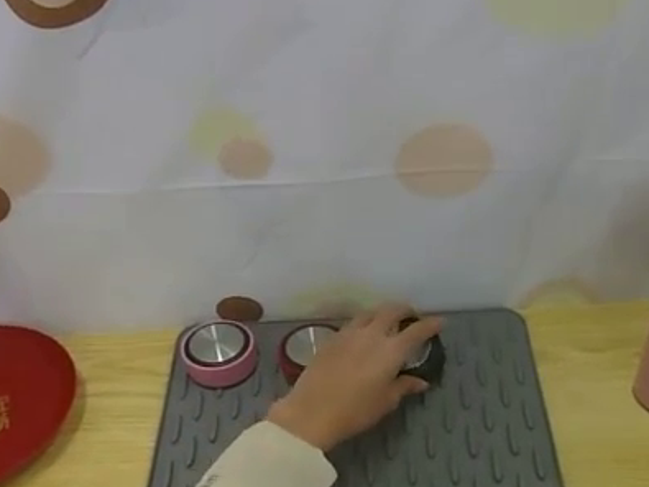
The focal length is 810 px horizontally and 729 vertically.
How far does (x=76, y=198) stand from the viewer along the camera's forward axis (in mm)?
648

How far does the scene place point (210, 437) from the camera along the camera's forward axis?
0.653 meters

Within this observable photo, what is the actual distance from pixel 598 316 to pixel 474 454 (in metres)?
0.213

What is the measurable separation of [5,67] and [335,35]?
0.222 metres

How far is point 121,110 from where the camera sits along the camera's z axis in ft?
1.929

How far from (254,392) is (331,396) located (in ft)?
0.531

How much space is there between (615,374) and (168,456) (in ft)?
1.240

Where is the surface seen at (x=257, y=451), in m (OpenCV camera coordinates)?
(-0.041, 0.142, 0.492)

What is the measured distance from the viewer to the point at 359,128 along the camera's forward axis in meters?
0.596

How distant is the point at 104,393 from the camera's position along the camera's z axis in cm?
71.2

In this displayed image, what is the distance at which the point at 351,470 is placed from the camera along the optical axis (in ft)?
2.007

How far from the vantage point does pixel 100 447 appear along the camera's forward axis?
66.4 centimetres

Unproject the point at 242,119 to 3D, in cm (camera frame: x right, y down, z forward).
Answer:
(-5.8, -9.7, 58.9)

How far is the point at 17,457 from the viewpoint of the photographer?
26.39 inches

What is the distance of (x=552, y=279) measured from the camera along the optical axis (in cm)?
71.4

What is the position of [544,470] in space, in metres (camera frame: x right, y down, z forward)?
(0.166, 0.191, 0.602)
